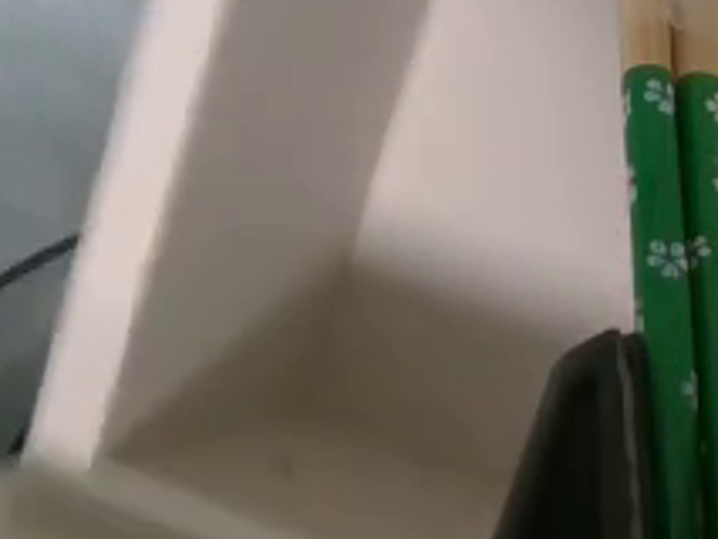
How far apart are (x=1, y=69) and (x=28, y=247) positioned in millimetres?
131

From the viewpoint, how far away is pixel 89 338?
0.289 metres

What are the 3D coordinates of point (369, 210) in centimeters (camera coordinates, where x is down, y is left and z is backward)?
(-2.1, -0.6, -41.2)

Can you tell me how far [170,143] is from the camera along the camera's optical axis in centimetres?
28.2

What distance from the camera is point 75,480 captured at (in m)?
0.293

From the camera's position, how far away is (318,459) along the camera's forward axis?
365 mm

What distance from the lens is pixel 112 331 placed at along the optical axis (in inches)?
11.33

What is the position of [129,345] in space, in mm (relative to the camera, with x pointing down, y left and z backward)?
(20, 54, -289)

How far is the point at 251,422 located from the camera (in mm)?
376

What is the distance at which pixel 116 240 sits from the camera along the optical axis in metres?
0.286

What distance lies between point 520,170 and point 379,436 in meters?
0.110

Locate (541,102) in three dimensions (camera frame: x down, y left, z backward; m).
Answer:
(-0.060, -0.066, -0.398)

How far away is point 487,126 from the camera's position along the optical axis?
0.402 metres

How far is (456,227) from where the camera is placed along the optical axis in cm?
40.5
